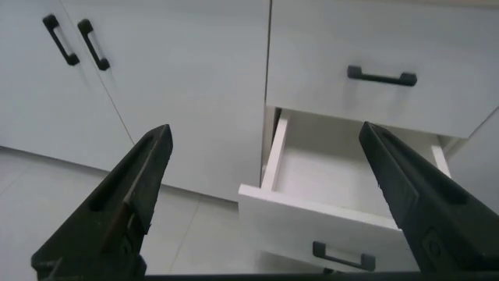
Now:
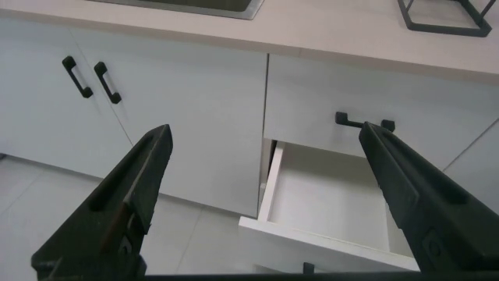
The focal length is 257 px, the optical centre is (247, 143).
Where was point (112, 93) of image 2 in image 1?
[100, 58]
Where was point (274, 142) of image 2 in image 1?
[278, 110]
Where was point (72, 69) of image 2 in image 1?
[55, 30]
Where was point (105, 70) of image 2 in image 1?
[91, 29]
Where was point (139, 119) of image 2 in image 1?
[129, 91]
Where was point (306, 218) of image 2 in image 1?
[314, 199]
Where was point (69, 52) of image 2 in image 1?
[50, 10]
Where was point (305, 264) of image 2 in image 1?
[315, 243]
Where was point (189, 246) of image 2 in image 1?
[185, 238]
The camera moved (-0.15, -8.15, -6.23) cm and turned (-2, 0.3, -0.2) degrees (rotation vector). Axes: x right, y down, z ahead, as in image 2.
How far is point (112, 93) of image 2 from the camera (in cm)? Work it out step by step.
Same point in image 1: (100, 58)
Lens distortion: small
Corrected for the turn = (100, 58) rotated by (2, -0.3, 0.2) degrees = (97, 47)
Parallax in y = 47 - 93 = -46 px
Pixels from centre = 47 - 143 = -96 px
Depth = (focal length * move down - pixels from centre * move ahead) / parallax = (257 * (-8.15) - (-96) * (-6.23)) / (-46) = (-2094.55 - 598.08) / (-46) = -2692.63 / (-46) = 58.5 cm
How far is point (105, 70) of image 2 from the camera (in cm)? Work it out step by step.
Same point in image 1: (91, 29)
Lens distortion: small
Corrected for the turn = (91, 29) rotated by (2, -0.3, 0.2) degrees = (87, 17)
Parallax in y = 17 - 70 = -53 px
Pixels from centre = 17 - 143 = -126 px
Depth = (focal length * move down - pixels from centre * move ahead) / parallax = (257 * (-8.15) - (-126) * (-6.23)) / (-53) = (-2094.55 - 784.98) / (-53) = -2879.53 / (-53) = 54.3 cm
